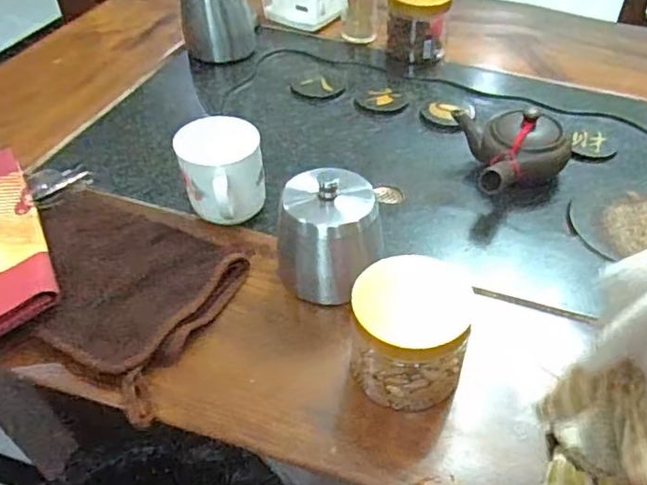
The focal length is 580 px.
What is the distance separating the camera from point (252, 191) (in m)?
0.55

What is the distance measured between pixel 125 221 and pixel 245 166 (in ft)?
0.39

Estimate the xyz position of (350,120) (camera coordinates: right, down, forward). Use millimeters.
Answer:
(34, -145, 708)

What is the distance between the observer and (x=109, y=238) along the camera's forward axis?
0.53 metres

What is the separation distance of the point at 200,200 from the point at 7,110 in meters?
0.32

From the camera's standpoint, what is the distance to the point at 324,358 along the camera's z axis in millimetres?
461

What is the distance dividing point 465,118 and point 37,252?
0.42 m

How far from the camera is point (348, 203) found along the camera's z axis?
467 millimetres

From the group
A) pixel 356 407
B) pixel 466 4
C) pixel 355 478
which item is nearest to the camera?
pixel 355 478

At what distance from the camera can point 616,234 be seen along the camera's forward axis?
0.54 meters

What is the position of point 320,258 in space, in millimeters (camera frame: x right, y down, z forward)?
(-1, 14, 477)

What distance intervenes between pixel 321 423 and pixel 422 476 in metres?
0.08

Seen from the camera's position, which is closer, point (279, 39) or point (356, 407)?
point (356, 407)

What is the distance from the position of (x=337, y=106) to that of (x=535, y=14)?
15.46 inches

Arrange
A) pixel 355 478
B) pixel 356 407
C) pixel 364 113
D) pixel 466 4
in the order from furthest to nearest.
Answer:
pixel 466 4, pixel 364 113, pixel 356 407, pixel 355 478

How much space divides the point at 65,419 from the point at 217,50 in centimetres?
51.6

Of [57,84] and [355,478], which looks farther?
[57,84]

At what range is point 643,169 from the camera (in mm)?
612

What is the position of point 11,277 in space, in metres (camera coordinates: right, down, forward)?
(-0.236, 0.028, 0.481)

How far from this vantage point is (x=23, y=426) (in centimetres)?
81.5

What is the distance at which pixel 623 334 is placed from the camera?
0.28 m

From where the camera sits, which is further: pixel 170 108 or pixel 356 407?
pixel 170 108

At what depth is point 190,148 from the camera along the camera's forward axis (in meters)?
0.53
